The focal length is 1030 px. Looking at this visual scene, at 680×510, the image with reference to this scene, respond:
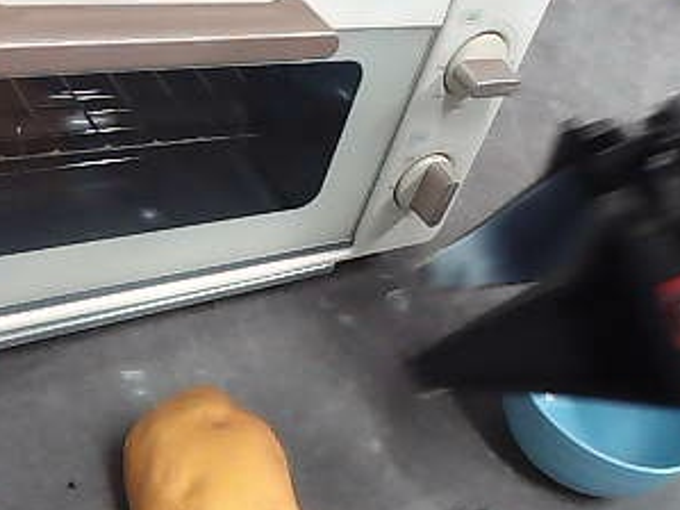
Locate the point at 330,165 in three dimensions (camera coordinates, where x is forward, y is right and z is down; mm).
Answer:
(521, -4, -44)

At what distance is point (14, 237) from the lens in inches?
17.48

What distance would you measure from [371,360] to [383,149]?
11.5 cm

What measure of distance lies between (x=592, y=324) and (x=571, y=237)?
0.233ft

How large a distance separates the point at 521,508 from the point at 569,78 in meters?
0.48

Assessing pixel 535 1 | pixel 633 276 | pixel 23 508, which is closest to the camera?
pixel 633 276

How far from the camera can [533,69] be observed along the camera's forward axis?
0.87 m

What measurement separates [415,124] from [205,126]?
0.385ft

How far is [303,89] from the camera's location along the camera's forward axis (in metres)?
0.47

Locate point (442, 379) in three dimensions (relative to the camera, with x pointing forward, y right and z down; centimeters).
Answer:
(36.6, 3.6, 4.4)

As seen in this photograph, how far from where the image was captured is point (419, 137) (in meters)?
0.54

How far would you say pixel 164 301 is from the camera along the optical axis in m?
0.52

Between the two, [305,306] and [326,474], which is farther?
[305,306]

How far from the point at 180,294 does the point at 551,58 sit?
19.55 inches

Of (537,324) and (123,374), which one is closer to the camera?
(537,324)

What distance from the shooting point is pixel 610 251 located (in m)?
0.33

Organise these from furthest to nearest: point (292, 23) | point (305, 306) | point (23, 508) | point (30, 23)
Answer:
point (305, 306) → point (23, 508) → point (292, 23) → point (30, 23)

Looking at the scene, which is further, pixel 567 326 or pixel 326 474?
pixel 326 474

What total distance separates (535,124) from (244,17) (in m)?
0.45

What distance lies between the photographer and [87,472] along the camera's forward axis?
1.511ft

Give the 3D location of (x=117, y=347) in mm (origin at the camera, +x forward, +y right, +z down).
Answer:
(518, -108, 45)

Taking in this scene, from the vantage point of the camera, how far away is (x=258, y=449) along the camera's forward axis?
1.393 ft

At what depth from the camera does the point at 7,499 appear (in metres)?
0.44
